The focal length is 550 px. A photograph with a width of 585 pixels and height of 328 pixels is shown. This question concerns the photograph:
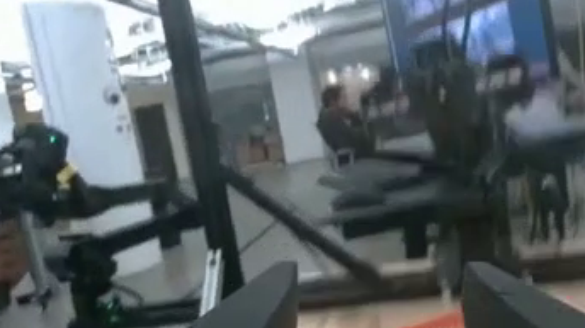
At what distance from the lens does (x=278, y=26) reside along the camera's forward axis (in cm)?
422.4

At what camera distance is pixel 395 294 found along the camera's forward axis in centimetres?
76.7

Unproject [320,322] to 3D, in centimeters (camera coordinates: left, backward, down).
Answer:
(-3.9, -74.0, 21.6)

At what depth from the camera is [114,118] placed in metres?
4.051

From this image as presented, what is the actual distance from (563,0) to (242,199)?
12.338ft

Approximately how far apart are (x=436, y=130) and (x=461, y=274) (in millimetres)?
243

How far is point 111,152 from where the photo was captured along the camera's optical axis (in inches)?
159.52

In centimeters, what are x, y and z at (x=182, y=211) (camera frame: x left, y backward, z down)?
(16.1, -82.7, 7.1)

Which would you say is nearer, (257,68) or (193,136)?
(193,136)

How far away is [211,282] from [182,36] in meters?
0.346

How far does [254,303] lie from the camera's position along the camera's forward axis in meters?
0.083

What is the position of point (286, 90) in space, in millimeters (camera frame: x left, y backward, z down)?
(36, -4116, -538)

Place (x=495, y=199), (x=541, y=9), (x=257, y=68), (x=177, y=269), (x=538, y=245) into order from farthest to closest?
1. (x=257, y=68)
2. (x=541, y=9)
3. (x=177, y=269)
4. (x=538, y=245)
5. (x=495, y=199)

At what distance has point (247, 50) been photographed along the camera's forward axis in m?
4.124

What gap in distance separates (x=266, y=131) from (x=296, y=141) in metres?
0.241

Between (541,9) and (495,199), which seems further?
(541,9)

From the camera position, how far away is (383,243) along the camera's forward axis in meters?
1.109

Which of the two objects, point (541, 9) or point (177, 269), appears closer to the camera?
point (177, 269)

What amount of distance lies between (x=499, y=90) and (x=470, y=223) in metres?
0.220

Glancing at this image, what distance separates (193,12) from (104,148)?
3461 mm

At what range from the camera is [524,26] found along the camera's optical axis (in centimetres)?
109.7

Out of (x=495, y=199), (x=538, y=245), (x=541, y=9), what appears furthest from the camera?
(x=541, y=9)

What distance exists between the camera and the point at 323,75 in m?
4.074
